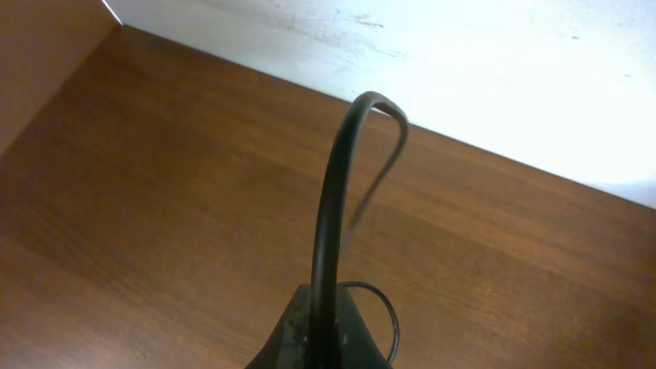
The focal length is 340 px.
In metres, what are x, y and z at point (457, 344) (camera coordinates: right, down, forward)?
(0.168, 0.208, 0.432)

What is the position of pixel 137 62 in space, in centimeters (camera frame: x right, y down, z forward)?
(-36.3, -23.3, 63.6)

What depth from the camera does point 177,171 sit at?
54.4 centimetres

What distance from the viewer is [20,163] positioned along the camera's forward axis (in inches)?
22.02

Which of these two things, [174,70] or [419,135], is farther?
[174,70]

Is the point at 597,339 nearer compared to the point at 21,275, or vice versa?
the point at 597,339

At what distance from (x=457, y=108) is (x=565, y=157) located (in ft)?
0.559

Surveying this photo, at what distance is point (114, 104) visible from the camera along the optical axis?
0.600 meters

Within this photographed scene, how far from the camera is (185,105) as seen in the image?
59.3cm

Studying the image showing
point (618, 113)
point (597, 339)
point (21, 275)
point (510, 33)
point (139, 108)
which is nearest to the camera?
point (510, 33)

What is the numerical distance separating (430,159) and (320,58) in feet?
0.769

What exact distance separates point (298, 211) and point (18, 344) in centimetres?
41.7

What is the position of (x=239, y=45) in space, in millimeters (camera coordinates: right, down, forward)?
(-154, -240, 580)

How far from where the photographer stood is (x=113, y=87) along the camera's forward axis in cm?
61.5

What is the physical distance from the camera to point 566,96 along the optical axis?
0.388 metres

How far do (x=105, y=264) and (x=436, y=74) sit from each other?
0.542 meters

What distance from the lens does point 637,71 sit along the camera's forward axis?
32.8 centimetres

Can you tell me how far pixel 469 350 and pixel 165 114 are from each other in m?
0.599

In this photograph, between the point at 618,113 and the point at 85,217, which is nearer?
the point at 618,113

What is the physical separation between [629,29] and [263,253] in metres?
0.475

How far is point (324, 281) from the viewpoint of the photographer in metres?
0.076

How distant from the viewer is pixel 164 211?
20.37 inches

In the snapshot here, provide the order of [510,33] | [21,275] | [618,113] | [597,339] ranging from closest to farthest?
1. [510,33]
2. [618,113]
3. [597,339]
4. [21,275]
